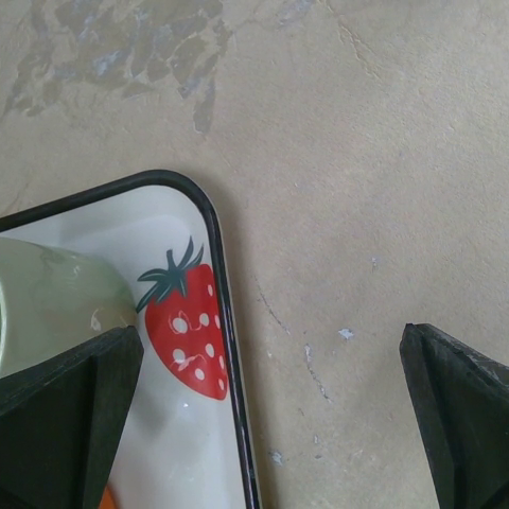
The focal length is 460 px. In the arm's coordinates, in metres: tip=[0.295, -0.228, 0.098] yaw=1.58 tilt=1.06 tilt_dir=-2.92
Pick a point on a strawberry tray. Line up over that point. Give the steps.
Strawberry tray: pixel (141, 222)
Going straight down, the gripper lands at: (336, 339)
Offset right in the image ~ -0.111 m
Offset up in the image ~ 0.066 m
Image right, in the arm's axes = (cos(yaw), sin(yaw)) = (cos(1.58), sin(1.58)) = (-0.009, 1.000)
Image up, in the arm's axes = (-sin(yaw), cos(yaw)) = (-1.000, -0.009)
Move = offset right * image right + offset up * image up = -0.111 * (-0.009, 1.000) + 0.066 * (-1.000, -0.009) = (-0.065, -0.112) m
New position = tip + move = (0.295, -0.228) + (-0.065, -0.112) = (0.230, -0.340) m
Distance to move = sqrt((-0.065)**2 + (-0.112)**2) = 0.129 m
Already lined up (within 0.02 m)? 0.129 >= 0.02, so no
